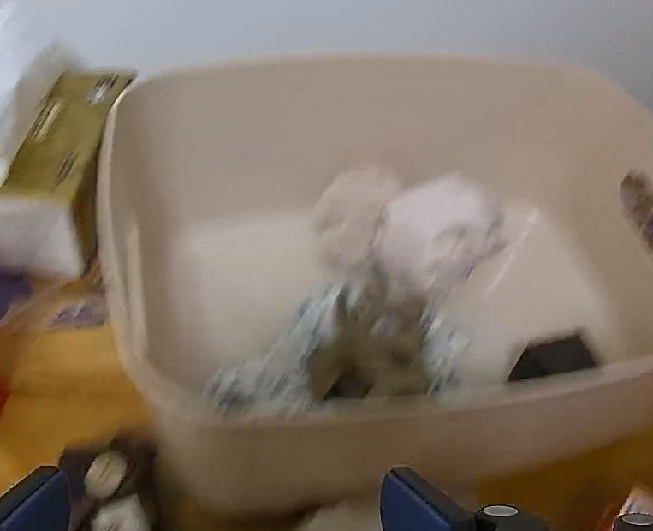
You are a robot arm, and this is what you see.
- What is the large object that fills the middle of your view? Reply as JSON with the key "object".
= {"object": "beige plastic tub"}
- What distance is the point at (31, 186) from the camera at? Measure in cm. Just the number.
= 32.5
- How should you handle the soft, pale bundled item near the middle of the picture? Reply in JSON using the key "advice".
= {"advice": "Pinch a fold gently between the fingers and lift slowly, in case it is caught on the things beside it."}
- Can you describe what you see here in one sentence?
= A blurry view shows a beige tub holding soft bundled items and a small black object, with a gold and white box to its left and parts of a gripper along the bottom edge.
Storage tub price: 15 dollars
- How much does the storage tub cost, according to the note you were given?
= 15 dollars
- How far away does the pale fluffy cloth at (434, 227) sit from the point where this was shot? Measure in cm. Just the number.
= 32.8
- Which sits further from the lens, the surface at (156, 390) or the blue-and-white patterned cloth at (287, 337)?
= blue-and-white patterned cloth at (287, 337)
